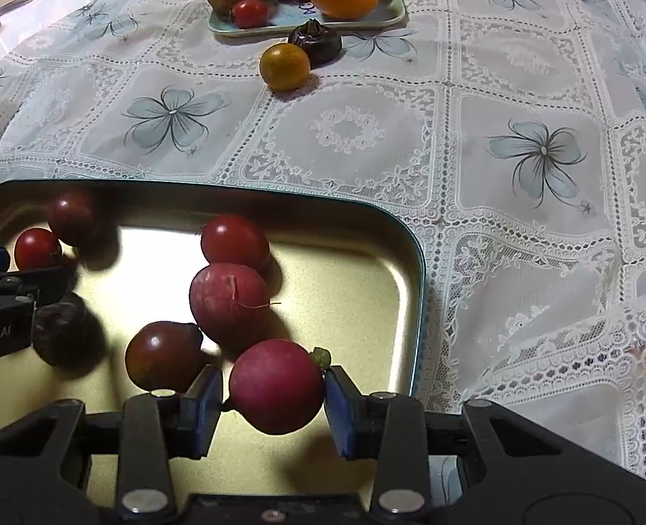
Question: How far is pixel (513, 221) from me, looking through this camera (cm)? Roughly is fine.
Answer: About 24 cm from the camera.

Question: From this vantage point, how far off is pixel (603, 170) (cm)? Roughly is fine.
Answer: Close to 26 cm.

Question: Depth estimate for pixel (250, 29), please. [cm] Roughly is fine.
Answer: 36 cm.

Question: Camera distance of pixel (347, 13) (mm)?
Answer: 355 mm from the camera.

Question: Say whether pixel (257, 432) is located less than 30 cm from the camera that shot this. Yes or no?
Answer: yes

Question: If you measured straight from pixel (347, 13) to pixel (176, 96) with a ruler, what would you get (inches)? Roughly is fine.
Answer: ~7 in

